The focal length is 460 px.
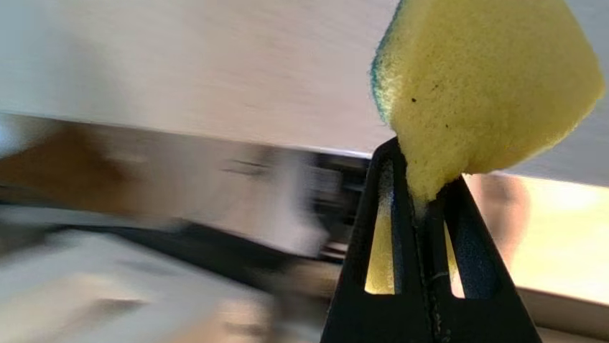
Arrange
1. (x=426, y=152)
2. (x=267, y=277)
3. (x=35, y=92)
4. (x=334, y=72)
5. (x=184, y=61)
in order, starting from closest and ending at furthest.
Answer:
(x=426, y=152) → (x=334, y=72) → (x=184, y=61) → (x=35, y=92) → (x=267, y=277)

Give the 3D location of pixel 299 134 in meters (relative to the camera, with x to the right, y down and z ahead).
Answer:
(-0.002, -0.021, 0.263)

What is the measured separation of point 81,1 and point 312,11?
15.5cm

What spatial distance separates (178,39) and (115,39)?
0.05 metres

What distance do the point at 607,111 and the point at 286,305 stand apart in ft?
0.91

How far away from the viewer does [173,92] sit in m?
0.29

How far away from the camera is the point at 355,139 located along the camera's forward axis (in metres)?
0.25

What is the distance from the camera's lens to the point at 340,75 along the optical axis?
0.773 feet

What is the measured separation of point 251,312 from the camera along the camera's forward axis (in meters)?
0.38

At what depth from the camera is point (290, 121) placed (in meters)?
0.26

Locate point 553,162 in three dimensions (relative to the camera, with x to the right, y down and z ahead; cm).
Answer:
(11.9, -0.4, 20.8)

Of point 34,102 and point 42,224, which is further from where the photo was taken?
point 42,224

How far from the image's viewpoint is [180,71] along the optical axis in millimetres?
283

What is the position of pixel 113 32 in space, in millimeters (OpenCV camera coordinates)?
(-113, -83, 295)

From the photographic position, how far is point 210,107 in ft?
0.93

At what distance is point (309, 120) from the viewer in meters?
0.26

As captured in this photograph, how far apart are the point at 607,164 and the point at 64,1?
32.1 cm

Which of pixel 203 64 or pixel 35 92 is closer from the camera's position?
pixel 203 64

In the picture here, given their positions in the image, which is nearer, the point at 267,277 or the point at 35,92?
the point at 35,92

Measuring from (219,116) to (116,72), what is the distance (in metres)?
0.08

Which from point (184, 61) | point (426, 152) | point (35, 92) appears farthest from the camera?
point (35, 92)

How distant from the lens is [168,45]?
0.28 meters
